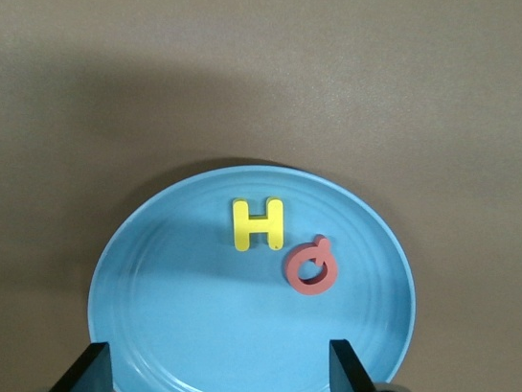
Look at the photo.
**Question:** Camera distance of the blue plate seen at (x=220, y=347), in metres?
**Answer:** 0.249 m.

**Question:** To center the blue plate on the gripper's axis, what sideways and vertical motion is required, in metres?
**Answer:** 0.005 m to the left / 0.042 m down.

